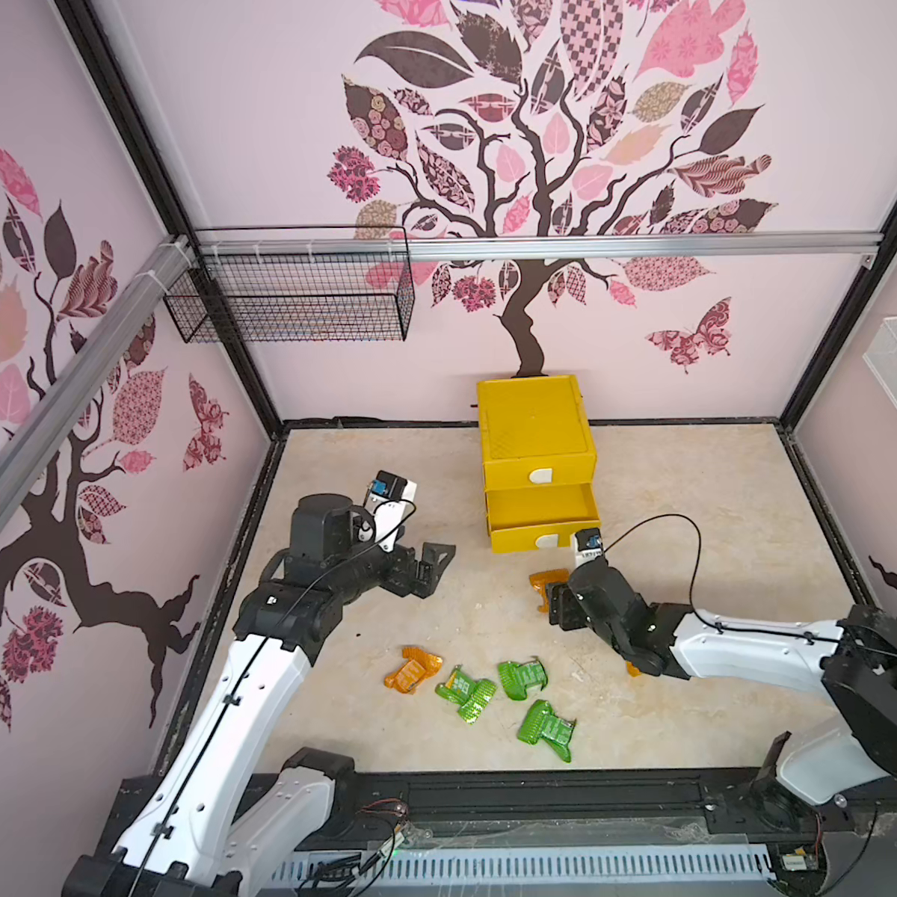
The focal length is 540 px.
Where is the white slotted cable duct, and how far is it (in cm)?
(381, 865), 70.9 cm
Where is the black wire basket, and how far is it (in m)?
(237, 285), 1.070 m
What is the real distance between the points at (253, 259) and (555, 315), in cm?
55.6
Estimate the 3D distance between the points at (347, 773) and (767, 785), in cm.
51.6
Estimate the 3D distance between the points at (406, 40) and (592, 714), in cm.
101.8
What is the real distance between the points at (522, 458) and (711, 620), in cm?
39.1
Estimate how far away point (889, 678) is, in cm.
49.5
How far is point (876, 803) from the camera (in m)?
0.764
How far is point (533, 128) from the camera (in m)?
0.832
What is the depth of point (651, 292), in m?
1.044
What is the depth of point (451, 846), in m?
0.727
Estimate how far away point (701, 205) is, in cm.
91.6
